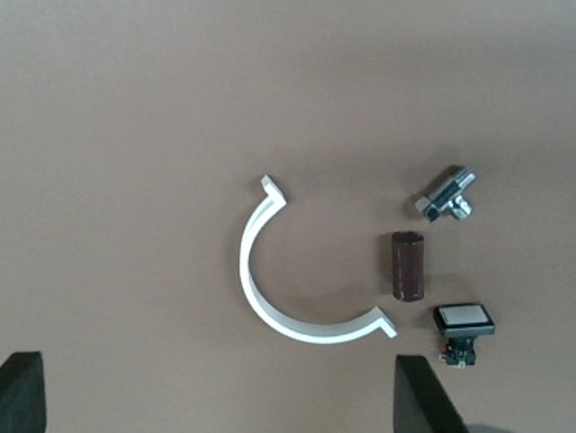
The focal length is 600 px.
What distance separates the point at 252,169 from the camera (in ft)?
1.80

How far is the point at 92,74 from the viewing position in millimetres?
511

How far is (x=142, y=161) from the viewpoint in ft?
1.78

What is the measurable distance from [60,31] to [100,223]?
18.0 cm

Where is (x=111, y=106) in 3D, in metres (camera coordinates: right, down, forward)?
(-0.159, -0.099, 0.522)

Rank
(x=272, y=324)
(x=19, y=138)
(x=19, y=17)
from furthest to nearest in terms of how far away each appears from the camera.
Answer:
(x=272, y=324)
(x=19, y=138)
(x=19, y=17)

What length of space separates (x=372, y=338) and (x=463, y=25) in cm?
31.4

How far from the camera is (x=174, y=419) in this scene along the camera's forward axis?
63.6 centimetres

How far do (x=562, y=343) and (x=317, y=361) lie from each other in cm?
25.2

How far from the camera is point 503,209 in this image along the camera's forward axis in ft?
1.90

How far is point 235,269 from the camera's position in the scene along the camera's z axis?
58.3 centimetres

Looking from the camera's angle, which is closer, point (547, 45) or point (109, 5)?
point (109, 5)

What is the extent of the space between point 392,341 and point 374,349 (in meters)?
0.02

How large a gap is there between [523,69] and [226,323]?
14.47 inches

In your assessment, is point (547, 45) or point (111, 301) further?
point (111, 301)

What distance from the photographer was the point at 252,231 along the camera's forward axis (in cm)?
55.1

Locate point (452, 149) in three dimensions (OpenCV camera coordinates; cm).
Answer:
(15.2, -6.3, 55.6)

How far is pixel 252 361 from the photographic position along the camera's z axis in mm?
618

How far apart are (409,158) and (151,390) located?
35.0 cm

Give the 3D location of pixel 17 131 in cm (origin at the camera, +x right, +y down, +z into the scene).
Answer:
(-24.6, -7.7, 52.4)

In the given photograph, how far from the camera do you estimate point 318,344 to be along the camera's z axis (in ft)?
2.02

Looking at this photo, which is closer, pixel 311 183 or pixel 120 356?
pixel 311 183

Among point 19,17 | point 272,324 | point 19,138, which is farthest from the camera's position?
point 272,324
